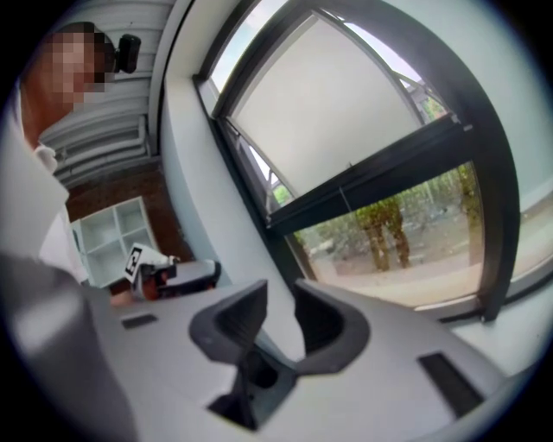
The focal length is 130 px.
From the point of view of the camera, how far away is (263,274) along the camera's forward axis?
2.022 ft

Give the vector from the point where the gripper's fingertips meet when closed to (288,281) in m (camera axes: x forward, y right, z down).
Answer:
(0.566, 0.056, 0.303)

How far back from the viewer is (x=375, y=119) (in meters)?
0.42

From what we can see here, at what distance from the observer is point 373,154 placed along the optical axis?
0.942 ft

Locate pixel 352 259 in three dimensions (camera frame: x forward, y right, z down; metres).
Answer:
(0.682, 0.424, 0.245)

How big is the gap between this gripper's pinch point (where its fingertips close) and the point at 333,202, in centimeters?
36.9

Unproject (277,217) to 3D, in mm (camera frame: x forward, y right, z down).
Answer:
(601, -7, 2)

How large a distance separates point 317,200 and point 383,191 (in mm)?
209

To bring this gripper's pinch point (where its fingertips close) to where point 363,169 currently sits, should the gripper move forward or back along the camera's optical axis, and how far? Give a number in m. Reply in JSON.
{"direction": "forward", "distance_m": 0.208}

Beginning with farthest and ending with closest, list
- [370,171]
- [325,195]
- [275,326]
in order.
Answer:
[275,326] → [325,195] → [370,171]

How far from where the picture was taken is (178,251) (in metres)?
1.25

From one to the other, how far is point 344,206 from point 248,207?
471mm

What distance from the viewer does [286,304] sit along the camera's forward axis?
0.63 metres

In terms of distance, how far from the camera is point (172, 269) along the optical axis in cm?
13.9

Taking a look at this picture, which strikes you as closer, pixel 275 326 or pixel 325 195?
pixel 325 195

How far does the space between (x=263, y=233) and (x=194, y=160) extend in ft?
1.73

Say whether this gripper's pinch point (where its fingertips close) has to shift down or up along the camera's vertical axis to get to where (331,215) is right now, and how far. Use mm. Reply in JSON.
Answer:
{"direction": "up", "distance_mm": 60}

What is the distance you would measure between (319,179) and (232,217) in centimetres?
53.2

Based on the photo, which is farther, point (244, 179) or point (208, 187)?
point (244, 179)

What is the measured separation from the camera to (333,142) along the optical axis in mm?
576

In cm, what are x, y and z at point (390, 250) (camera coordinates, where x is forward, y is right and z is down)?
(52.1, 55.1, 16.6)

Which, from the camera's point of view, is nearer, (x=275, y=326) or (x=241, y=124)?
(x=275, y=326)

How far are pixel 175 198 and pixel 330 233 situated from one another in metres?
1.26

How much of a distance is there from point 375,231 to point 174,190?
4.681 ft

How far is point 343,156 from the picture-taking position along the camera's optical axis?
589 millimetres

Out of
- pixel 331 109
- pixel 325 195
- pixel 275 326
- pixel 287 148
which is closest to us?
pixel 325 195

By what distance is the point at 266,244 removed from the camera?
0.68 metres
